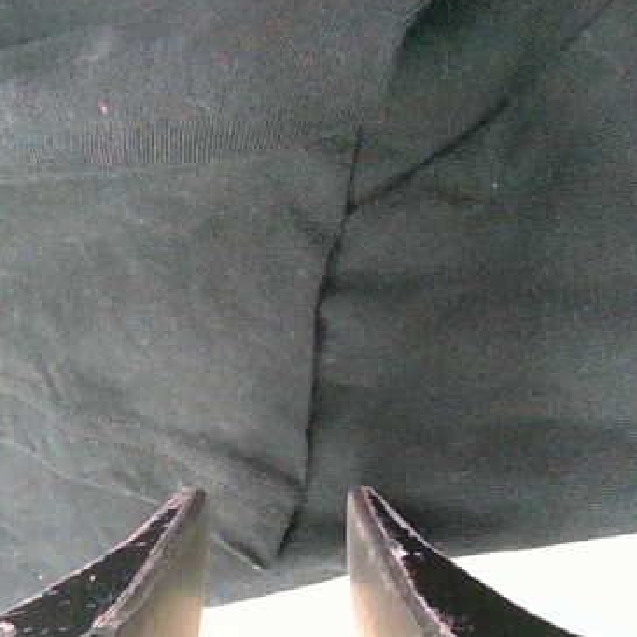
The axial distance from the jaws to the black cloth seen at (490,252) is 11 mm.
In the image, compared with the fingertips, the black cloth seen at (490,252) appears higher.
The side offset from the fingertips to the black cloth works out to 36 mm to the right.
